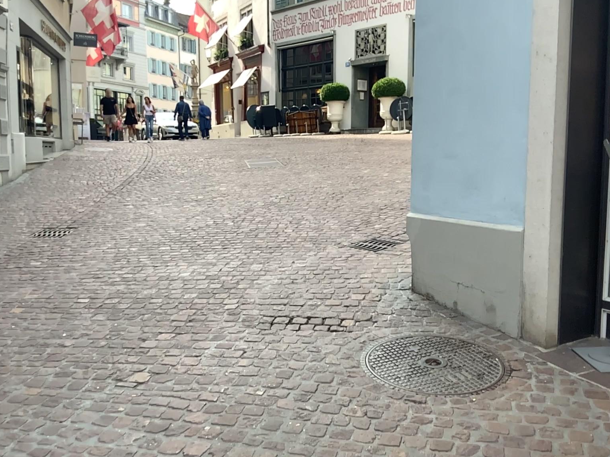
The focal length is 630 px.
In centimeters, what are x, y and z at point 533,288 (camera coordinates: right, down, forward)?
(125, 33, 348)

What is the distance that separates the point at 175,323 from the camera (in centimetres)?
402

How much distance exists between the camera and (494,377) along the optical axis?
312cm

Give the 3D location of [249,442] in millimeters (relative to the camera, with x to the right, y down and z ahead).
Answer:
(-225, 871, 2583)

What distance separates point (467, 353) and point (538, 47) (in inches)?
65.8

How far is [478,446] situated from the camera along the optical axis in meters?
2.49

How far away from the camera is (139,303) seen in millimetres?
4480

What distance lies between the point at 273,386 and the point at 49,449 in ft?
3.35

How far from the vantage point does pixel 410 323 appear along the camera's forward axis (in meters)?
3.86

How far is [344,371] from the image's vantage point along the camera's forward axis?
10.6 ft

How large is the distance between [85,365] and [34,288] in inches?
72.3

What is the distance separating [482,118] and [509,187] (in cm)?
46

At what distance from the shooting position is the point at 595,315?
3.66m

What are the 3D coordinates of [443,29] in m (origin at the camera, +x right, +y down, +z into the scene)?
(0.87, -1.25, 3.94)

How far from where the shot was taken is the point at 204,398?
2998 mm

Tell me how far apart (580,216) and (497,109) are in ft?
2.49

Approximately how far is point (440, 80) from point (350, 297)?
5.12 ft

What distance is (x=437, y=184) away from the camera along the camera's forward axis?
4069 millimetres
